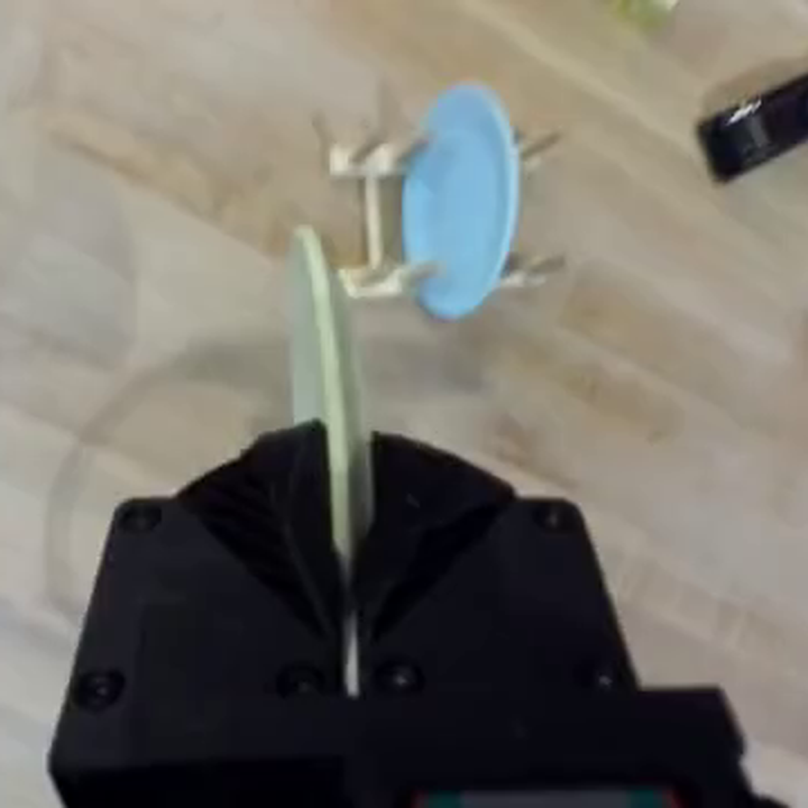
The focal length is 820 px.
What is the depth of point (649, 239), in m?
0.52
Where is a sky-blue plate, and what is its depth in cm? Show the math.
Position in the image: (461, 176)
Edge pixels: (461, 86), (461, 315)
Size in pixels = 315 - 86 = 229 px
True size ~ 11.3 cm
Distance from the camera = focal length * true size / size in pixels = 820 * 11.3 / 229 = 40.5 cm
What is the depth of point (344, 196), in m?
0.47
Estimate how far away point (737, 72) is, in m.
0.53
